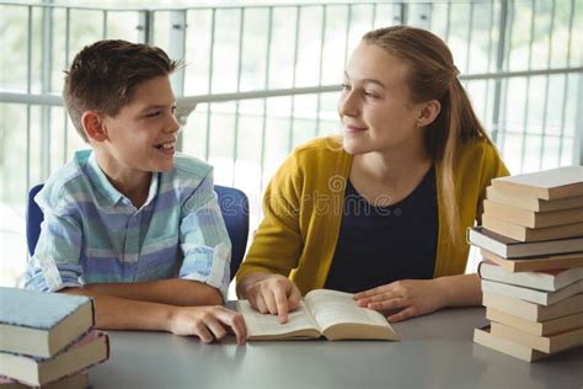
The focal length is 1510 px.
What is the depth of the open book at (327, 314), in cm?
215.9
